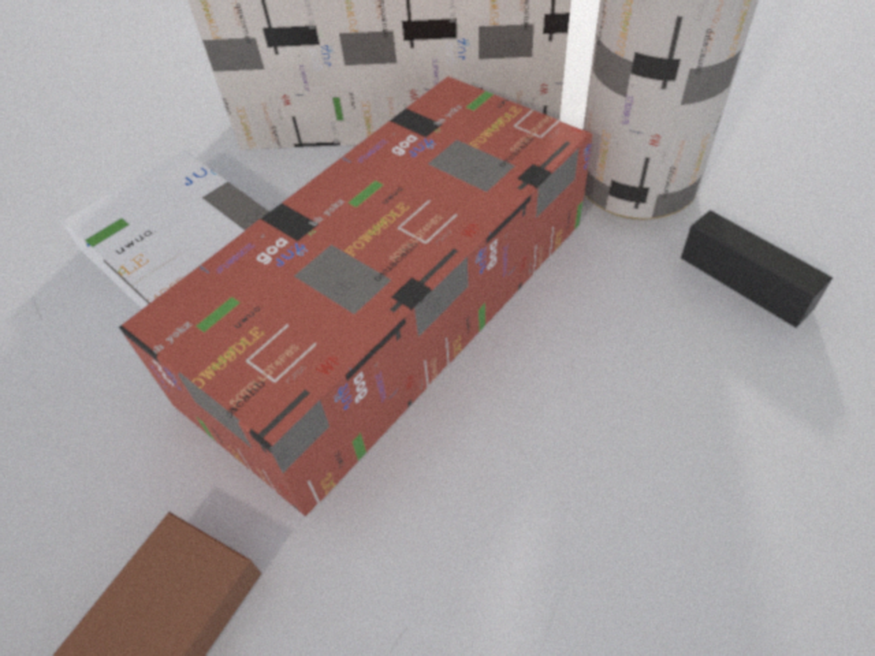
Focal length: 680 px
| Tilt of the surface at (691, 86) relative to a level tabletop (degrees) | 90 |
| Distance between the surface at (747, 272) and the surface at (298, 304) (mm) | 165 |
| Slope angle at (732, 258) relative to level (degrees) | 89 |
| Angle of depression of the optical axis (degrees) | 52 |
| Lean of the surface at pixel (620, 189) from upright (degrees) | 0 |
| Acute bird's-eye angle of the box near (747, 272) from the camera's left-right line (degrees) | 48 |
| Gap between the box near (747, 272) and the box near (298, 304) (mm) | 44 |
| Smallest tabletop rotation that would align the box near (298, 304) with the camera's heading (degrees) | 43 |
